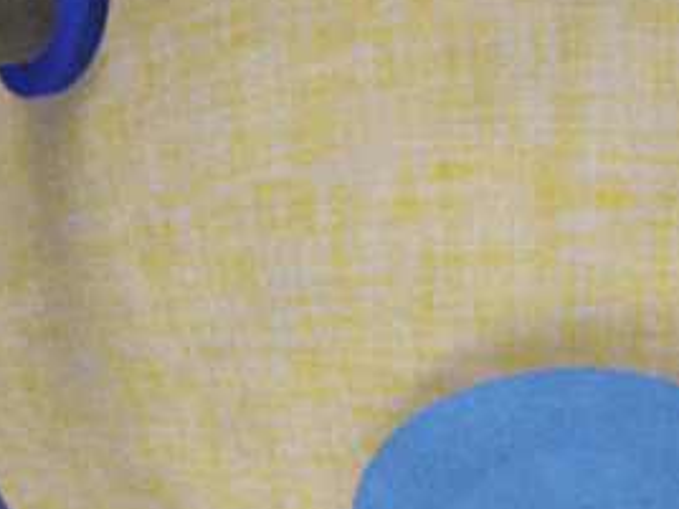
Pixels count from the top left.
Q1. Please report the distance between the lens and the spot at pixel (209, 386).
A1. Seen from the camera, the spot at pixel (209, 386) lies at a depth of 30.8 centimeters.

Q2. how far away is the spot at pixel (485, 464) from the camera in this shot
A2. From where the picture was taken, the spot at pixel (485, 464) is about 25.2 centimeters away.

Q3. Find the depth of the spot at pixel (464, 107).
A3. From the lens, the spot at pixel (464, 107) is about 21.6 centimeters away.

